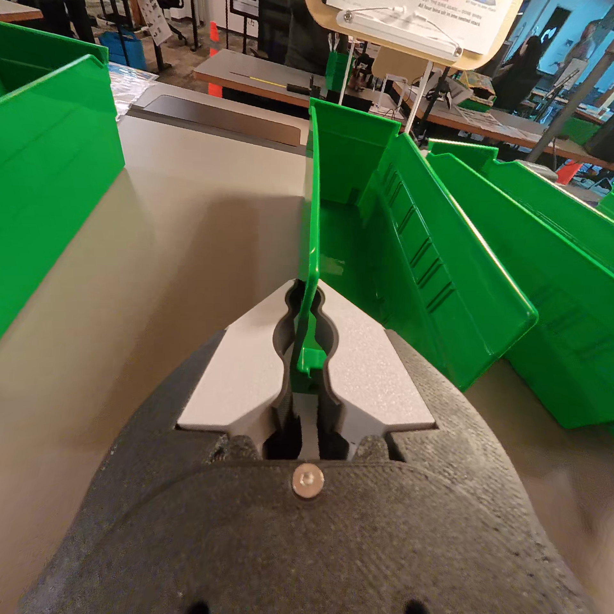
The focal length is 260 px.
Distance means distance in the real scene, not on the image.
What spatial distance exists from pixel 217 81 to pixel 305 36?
0.94 meters

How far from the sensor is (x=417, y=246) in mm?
204

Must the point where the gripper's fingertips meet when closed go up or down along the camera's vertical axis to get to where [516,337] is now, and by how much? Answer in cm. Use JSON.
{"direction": "down", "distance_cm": 3.0}

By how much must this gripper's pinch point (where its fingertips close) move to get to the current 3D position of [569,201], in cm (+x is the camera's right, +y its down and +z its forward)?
(25.8, -8.7, 10.1)

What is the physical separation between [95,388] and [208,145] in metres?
0.37

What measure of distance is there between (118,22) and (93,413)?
4.34 metres

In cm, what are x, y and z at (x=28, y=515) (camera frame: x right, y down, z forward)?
(-12.7, 9.5, 11.7)

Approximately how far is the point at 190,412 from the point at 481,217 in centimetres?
28.1

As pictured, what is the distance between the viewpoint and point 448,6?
403mm

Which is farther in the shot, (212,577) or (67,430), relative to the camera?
(67,430)

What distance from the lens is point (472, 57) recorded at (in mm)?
442

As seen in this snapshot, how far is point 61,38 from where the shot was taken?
0.23m

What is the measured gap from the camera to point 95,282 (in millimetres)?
200

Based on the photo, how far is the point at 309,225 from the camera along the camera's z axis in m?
0.14

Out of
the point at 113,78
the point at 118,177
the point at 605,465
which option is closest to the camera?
the point at 605,465

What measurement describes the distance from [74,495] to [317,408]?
0.429 feet

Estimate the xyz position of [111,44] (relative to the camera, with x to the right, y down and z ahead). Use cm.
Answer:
(-209.3, -280.5, 275.7)

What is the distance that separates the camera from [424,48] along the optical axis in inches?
16.77

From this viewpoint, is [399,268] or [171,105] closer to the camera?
[399,268]

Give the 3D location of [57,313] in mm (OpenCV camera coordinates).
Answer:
(-173, 5, 178)

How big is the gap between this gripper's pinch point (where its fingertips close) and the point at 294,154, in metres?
0.36

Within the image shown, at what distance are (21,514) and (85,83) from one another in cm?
29.9

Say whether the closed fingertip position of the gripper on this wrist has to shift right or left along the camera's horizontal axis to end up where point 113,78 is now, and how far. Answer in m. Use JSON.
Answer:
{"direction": "left", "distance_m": 0.346}

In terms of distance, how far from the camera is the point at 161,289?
8.20 inches

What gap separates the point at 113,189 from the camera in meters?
0.27

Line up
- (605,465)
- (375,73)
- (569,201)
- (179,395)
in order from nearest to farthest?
(179,395) → (605,465) → (569,201) → (375,73)

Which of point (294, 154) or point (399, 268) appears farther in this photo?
point (294, 154)
